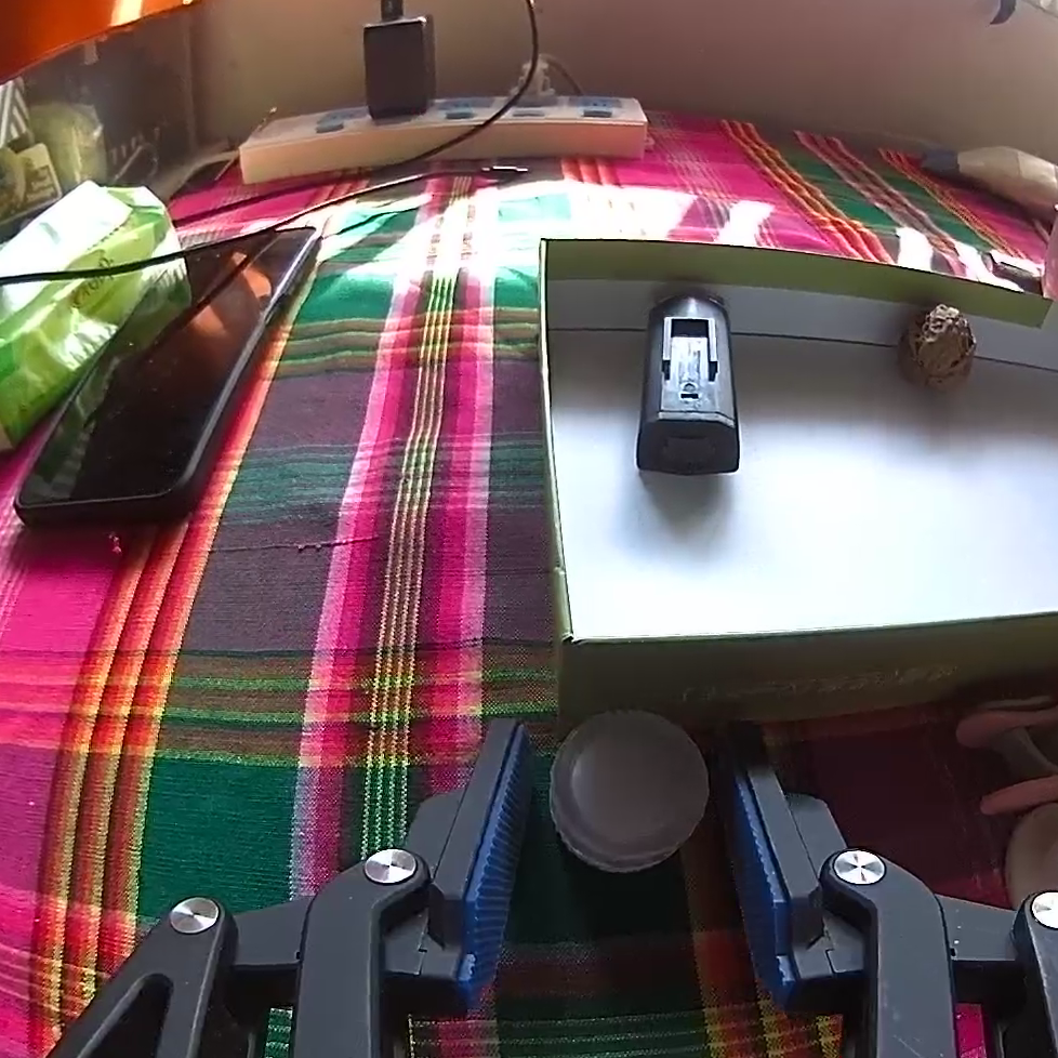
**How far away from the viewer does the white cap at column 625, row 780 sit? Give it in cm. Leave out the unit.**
10.9

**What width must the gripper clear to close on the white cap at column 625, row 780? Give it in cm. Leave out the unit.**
2.7

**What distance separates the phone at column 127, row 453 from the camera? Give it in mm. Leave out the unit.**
155

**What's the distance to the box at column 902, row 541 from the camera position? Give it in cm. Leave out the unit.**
16.9

